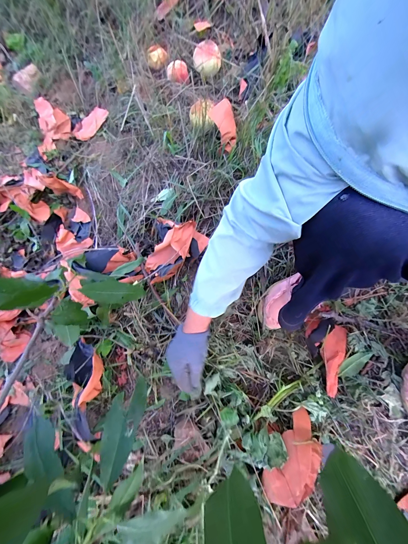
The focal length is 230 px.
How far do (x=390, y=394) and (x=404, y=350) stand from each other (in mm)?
110

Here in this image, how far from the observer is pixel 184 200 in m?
0.591

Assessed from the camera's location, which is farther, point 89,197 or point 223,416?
point 89,197

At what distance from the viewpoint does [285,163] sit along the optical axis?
20.7cm

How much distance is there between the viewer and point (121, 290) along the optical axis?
416 millimetres

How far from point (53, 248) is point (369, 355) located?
2.874 ft

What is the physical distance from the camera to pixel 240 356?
0.485 m

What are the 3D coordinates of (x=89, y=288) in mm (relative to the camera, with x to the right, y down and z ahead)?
(-184, 26, 372)

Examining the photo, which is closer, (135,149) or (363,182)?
(363,182)

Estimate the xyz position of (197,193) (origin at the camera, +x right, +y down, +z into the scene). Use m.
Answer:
(-0.016, -0.199, 0.585)

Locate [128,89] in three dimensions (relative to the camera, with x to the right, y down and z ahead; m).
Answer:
(-0.248, -0.601, 0.760)

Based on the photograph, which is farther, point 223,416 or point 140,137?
point 140,137

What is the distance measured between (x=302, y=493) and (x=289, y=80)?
3.299 feet

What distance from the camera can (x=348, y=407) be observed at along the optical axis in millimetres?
458

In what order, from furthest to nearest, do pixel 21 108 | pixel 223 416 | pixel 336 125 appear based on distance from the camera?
pixel 21 108 > pixel 223 416 > pixel 336 125

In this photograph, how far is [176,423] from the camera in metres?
0.457

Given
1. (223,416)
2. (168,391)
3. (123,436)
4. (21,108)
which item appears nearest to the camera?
(123,436)

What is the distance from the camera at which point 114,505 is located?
0.674 ft

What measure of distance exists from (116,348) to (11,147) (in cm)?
85.3

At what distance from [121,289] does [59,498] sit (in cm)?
27.2

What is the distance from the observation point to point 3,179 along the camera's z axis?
30.05 inches

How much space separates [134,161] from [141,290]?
1.665ft

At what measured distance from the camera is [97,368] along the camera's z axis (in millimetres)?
501
